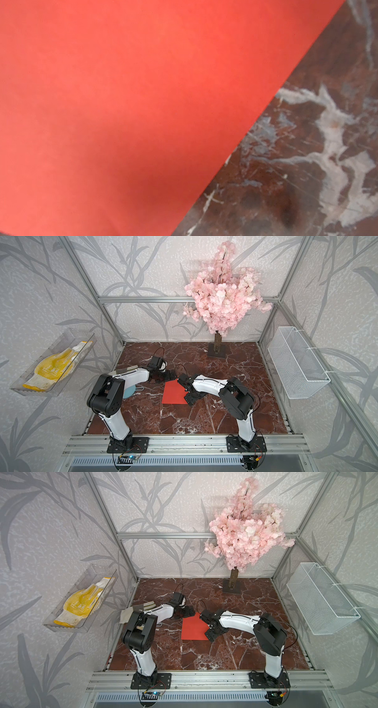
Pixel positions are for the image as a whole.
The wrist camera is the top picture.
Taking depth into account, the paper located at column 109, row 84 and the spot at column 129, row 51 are 12 millimeters apart.
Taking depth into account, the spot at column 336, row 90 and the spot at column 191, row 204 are 72 millimeters apart.
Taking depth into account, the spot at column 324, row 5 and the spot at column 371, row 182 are 76 millimeters apart.
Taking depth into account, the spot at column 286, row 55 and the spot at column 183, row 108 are 40 millimeters apart.
